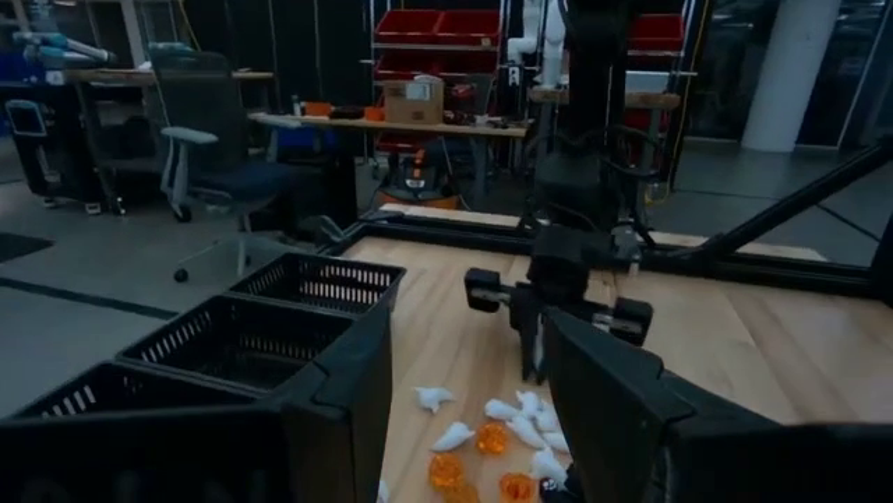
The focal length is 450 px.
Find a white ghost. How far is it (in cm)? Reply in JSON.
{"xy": [456, 433], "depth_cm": 33.3}
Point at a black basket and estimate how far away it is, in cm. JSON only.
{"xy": [339, 285], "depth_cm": 51.3}
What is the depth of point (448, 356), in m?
0.432
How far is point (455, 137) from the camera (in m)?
2.926
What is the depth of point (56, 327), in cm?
194.3
